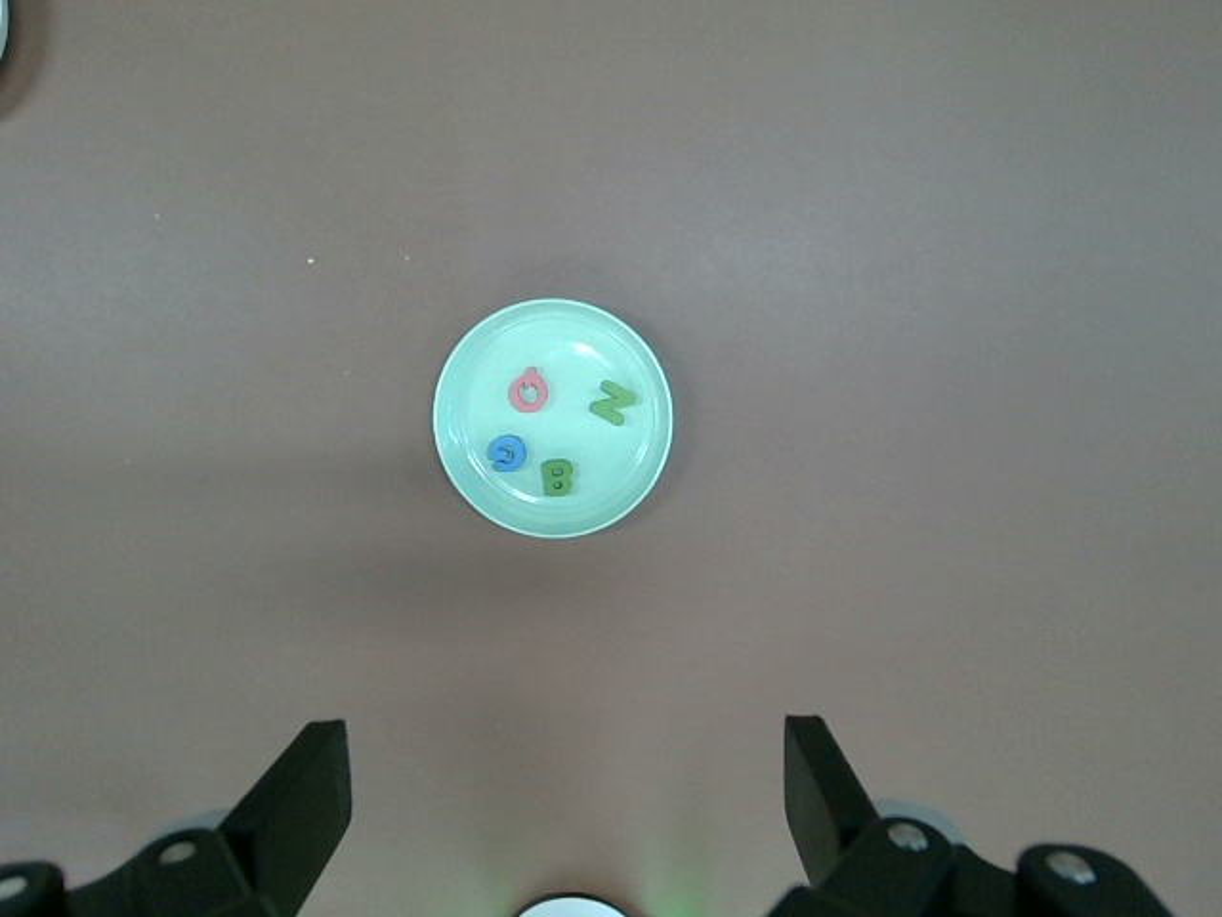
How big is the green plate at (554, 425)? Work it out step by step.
Actual size ~ 19.9 cm
Edge pixels: (552, 300), (552, 537)
Size in pixels = 537 - 300 = 237 px
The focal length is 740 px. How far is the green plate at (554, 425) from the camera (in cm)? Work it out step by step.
Distance from the camera = focal length * actual size / size in pixels = 740 * 19.9 / 237 = 62.1 cm
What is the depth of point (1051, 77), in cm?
58.3
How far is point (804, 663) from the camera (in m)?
0.664
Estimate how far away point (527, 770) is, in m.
0.687
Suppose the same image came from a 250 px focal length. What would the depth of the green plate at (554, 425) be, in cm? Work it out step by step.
Distance from the camera = focal length * actual size / size in pixels = 250 * 19.9 / 237 = 21.0 cm
